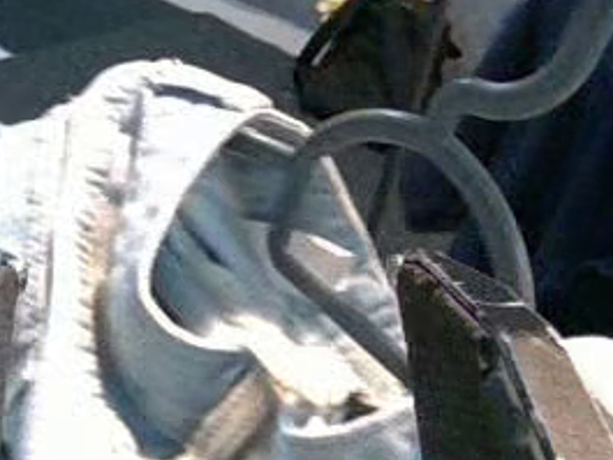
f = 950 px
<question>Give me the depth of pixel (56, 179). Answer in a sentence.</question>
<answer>Along the camera's viewing axis, pixel (56, 179) is 30.1 cm out.</answer>
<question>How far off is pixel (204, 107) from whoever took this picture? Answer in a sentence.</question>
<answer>The camera's distance to pixel (204, 107) comes out to 29.6 cm.</answer>
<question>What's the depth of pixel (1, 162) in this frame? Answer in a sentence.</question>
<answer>Pixel (1, 162) sits 32.2 cm from the camera.</answer>
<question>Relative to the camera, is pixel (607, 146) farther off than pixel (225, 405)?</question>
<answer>yep</answer>
